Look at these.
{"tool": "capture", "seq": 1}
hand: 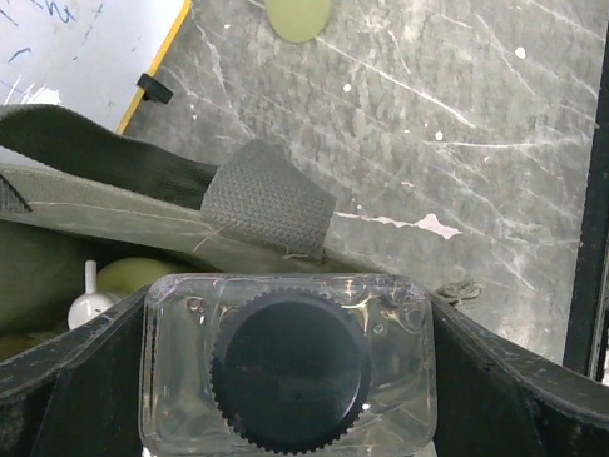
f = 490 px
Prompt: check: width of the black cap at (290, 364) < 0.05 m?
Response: Yep.

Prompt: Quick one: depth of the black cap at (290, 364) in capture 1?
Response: Somewhere near 0.100 m.

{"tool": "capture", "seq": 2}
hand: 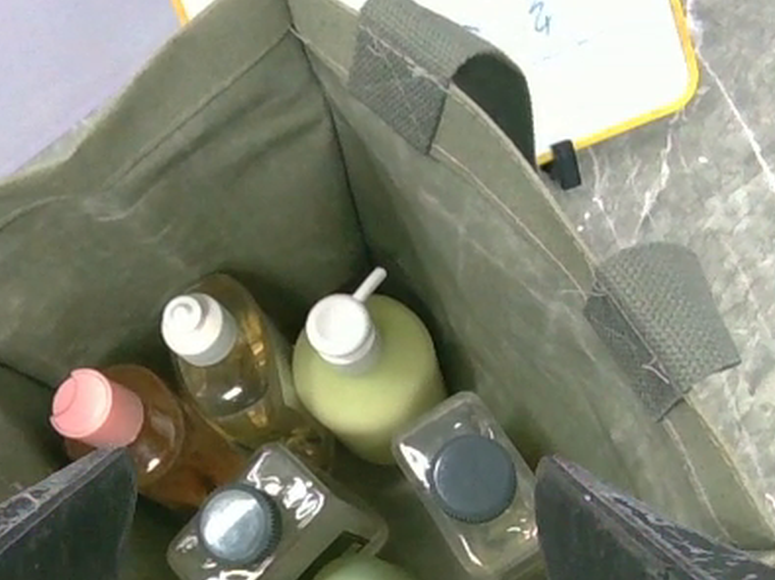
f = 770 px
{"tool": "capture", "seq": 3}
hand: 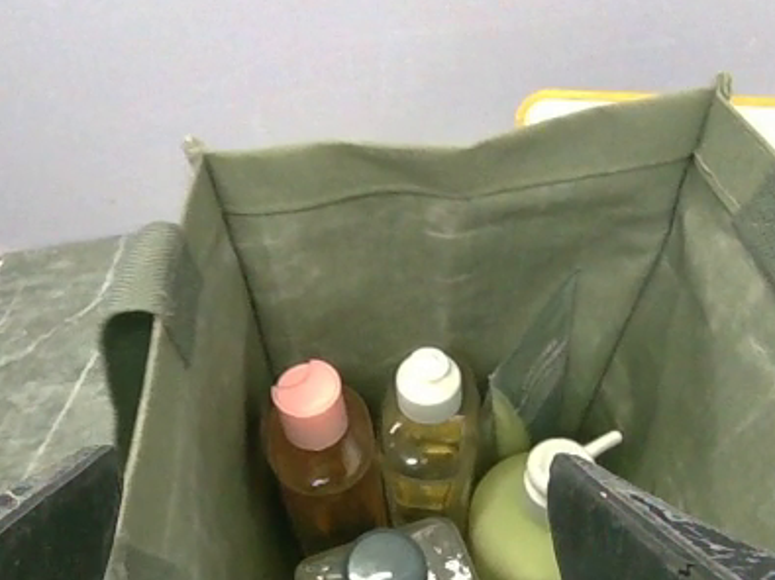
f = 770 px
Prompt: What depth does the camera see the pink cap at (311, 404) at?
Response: Approximately 0.337 m.

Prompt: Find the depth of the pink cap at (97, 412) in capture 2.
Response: Depth: 0.333 m.

